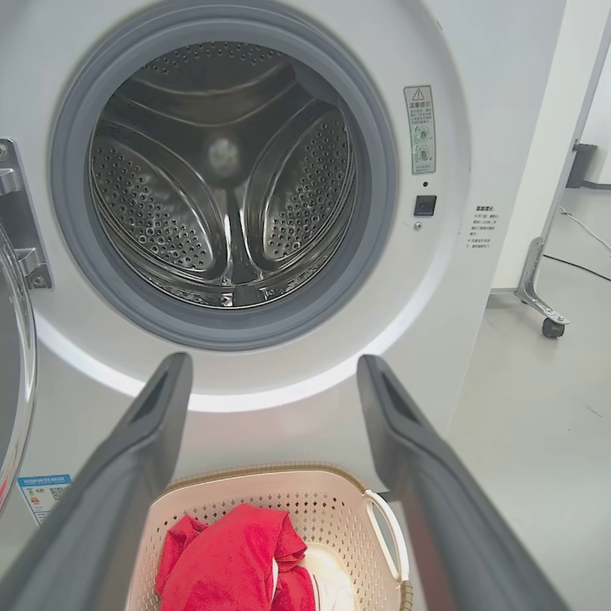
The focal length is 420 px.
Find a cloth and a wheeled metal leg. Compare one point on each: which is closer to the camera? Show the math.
Cloth: at (219, 575), depth ~ 41.7 cm
Wheeled metal leg: at (529, 294), depth ~ 119.1 cm
Compare the depths: 41.7 < 119.1
Closer to the camera: cloth
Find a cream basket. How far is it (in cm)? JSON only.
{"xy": [328, 503], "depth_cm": 52.8}
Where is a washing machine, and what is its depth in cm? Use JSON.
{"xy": [75, 187], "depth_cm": 36.0}
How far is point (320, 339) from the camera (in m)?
0.474
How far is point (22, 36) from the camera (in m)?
0.298
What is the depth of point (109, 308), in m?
0.423
